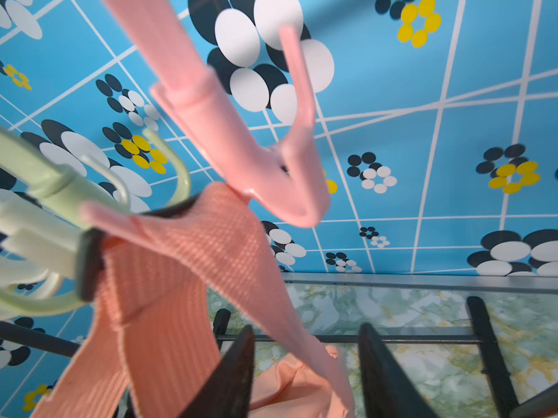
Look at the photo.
Question: Which of these is closer to the viewer: the spot at (526, 312) or the spot at (506, 53)?
Options: the spot at (506, 53) | the spot at (526, 312)
Answer: the spot at (506, 53)

Question: In terms of distance to the camera, which is greater: the spot at (246, 383) or the spot at (512, 81)?
Options: the spot at (512, 81) | the spot at (246, 383)
Answer: the spot at (512, 81)

Question: I want to know how far the spot at (356, 350) is from the spot at (526, 312).
Options: 3.4 cm | 14.3 cm | 29.4 cm | 7.0 cm
Answer: 29.4 cm

Question: please estimate depth for the spot at (356, 350)
Options: 75.1 cm | 44.5 cm
Answer: 44.5 cm

Question: Checking: how far is the spot at (500, 48) from my camera right now?
Options: 20.4 cm | 56.9 cm | 12.2 cm | 34.0 cm
Answer: 20.4 cm

Question: Estimate the camera's range to the spot at (480, 48).
Options: 9.9 cm | 14.4 cm | 30.4 cm | 20.9 cm
Answer: 20.9 cm

Question: The spot at (246, 383) is how far from the spot at (506, 53)?
Options: 32.9 cm | 15.4 cm | 150.8 cm | 70.4 cm
Answer: 32.9 cm

Question: Estimate the true distance between the spot at (512, 81) and the spot at (480, 48).
Options: 5.0 cm | 2.7 cm | 1.4 cm | 0.8 cm
Answer: 5.0 cm

